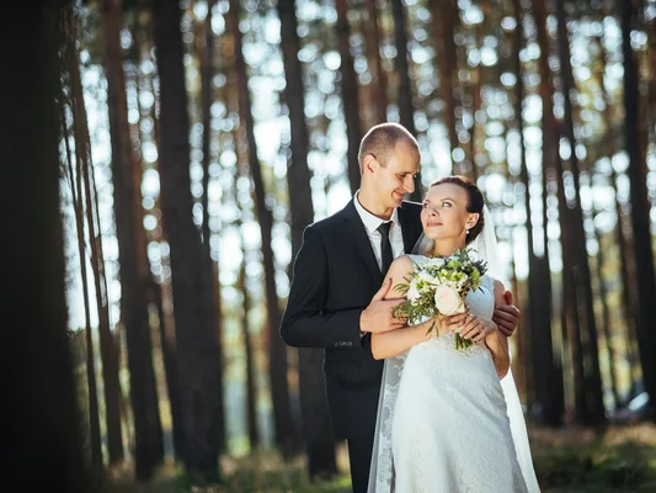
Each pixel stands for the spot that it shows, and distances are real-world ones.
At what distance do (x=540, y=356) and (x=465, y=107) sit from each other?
6511mm

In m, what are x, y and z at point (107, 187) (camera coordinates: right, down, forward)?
(-4.35, -1.15, 19.82)

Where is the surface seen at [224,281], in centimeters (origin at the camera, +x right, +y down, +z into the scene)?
(-298, 101, 2895)

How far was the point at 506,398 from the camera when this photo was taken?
5967 millimetres

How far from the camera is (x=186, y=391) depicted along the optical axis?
12.2 meters

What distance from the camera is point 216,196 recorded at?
26.5m

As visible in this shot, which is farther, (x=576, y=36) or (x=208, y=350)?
(x=576, y=36)

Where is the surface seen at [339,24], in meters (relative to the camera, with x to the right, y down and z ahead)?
(0.18, -3.52, 15.95)

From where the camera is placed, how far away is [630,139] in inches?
659

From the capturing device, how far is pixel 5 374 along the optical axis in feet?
12.0

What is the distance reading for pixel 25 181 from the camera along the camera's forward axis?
375 centimetres

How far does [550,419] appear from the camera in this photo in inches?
770

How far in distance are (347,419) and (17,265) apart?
2.50 meters

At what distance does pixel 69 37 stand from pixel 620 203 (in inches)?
922

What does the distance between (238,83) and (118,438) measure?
7111mm

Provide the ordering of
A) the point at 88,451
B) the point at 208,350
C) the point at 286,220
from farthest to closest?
the point at 286,220, the point at 208,350, the point at 88,451

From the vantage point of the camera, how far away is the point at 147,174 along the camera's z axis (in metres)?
24.1

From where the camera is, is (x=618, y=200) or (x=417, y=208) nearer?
(x=417, y=208)

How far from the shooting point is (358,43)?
24.3 m

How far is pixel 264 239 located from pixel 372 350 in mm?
12956

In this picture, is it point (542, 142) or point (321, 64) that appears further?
point (321, 64)

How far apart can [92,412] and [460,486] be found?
2083 mm

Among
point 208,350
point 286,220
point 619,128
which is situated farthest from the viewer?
point 286,220
